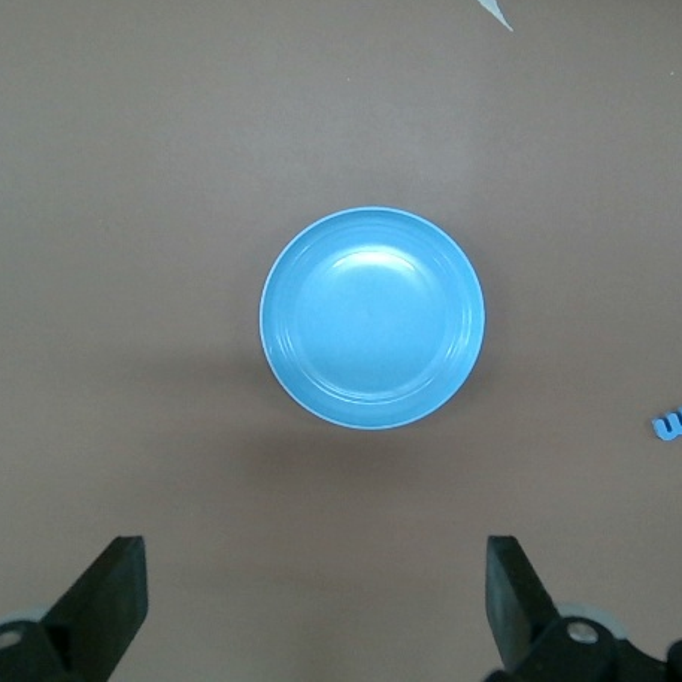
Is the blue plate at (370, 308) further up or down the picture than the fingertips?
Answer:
up
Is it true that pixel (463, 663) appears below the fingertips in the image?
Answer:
yes
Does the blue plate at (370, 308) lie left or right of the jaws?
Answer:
right
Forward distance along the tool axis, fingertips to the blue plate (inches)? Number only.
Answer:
14.4
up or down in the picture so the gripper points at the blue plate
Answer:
up
